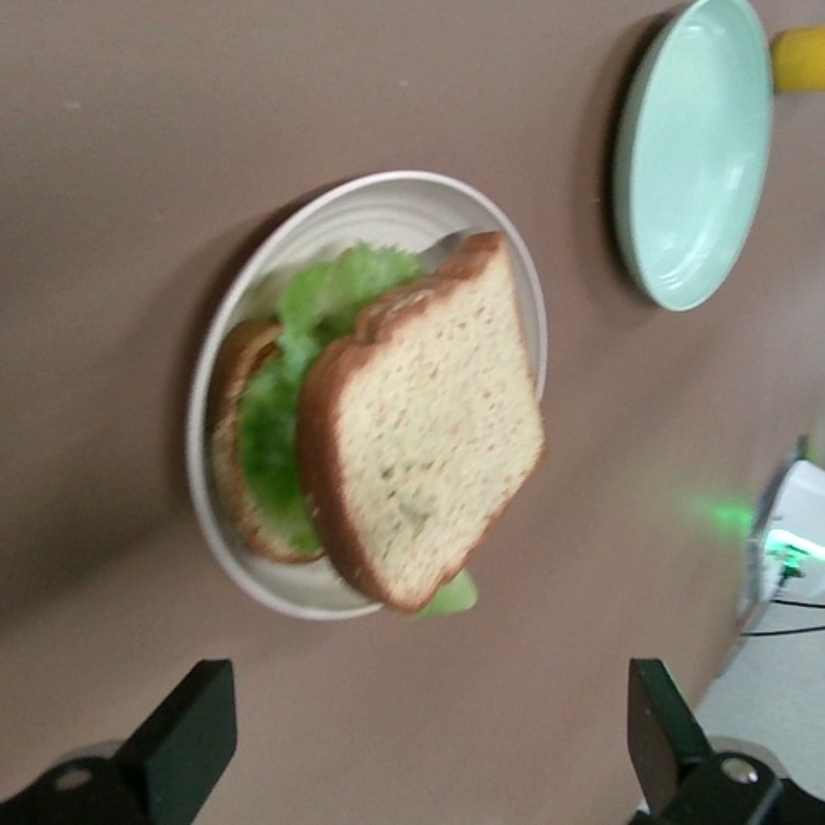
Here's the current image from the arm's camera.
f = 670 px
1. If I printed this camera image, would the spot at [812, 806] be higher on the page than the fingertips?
No
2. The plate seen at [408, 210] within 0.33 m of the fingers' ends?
Yes
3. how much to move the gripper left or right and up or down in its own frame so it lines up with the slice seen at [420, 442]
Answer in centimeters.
Left: 1.0 cm / up: 4.7 cm
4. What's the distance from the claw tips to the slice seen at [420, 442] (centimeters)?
Roughly 9.6 cm
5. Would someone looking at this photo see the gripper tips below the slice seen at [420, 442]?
Yes
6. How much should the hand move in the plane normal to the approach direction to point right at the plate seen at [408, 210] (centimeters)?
Left: 2.0 cm / up: 14.2 cm
